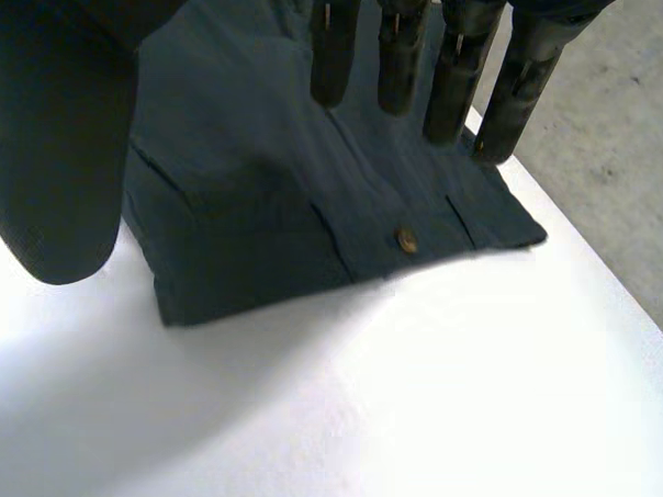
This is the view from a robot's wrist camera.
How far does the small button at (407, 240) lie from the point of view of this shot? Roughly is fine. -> 31cm
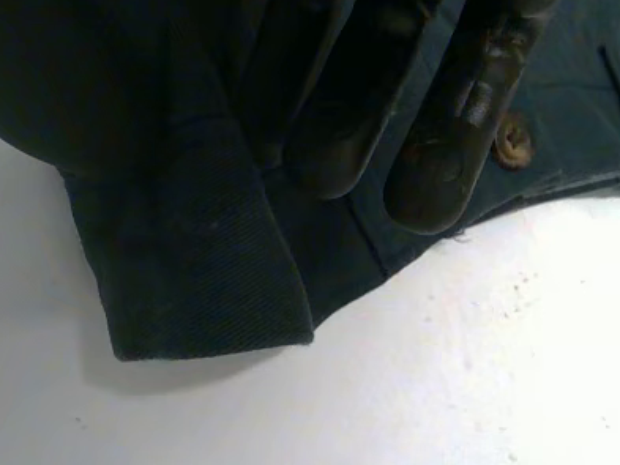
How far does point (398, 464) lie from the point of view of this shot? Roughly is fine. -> 16cm
